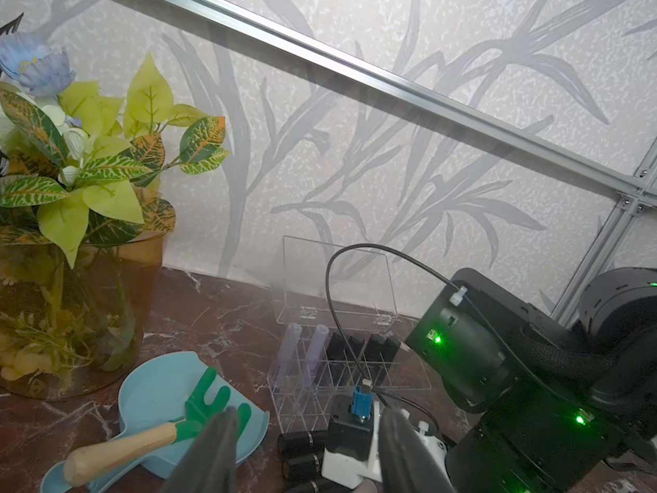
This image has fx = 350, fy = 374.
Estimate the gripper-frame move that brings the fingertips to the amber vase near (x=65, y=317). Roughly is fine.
left 22 cm, down 13 cm and forward 20 cm
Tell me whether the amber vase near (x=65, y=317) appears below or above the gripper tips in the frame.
above
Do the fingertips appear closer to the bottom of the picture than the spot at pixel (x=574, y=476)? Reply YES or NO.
NO
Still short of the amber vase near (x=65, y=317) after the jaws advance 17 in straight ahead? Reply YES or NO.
NO
